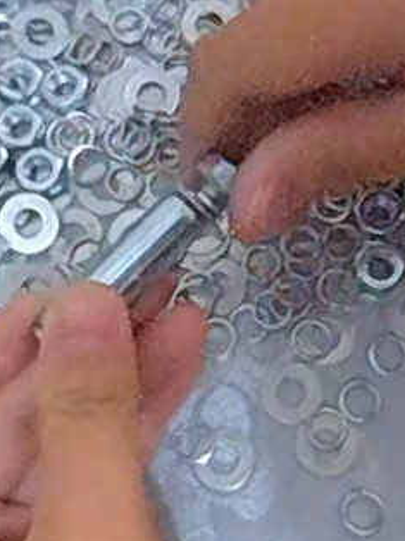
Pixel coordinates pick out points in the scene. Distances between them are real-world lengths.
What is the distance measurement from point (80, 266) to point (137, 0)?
8.4cm

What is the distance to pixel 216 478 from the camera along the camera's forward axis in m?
0.26

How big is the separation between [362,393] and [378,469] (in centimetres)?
2.1

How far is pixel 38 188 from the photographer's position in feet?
0.92

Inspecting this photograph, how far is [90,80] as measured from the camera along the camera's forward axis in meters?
0.29

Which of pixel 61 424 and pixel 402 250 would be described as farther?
pixel 402 250

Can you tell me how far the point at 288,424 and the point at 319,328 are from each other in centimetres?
2.8

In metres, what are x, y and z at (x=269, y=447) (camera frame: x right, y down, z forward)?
(0.018, 0.047, 0.255)

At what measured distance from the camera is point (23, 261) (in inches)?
10.82

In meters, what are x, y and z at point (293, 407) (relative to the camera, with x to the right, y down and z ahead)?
(0.025, 0.037, 0.258)

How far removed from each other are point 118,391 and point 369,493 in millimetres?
90

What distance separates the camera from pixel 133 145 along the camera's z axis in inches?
11.18

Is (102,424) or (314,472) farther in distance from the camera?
(314,472)

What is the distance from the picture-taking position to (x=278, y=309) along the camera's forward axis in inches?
10.47

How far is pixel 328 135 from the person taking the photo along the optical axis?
20.1 cm

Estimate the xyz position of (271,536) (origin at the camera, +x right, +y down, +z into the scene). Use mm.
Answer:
(18, 69, 248)

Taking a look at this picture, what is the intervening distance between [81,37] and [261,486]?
0.466 feet

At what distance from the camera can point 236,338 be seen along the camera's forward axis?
265 mm

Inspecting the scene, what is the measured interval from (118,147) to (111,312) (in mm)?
98

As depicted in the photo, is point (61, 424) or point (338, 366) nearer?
point (61, 424)

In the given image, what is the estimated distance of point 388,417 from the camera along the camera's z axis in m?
0.26
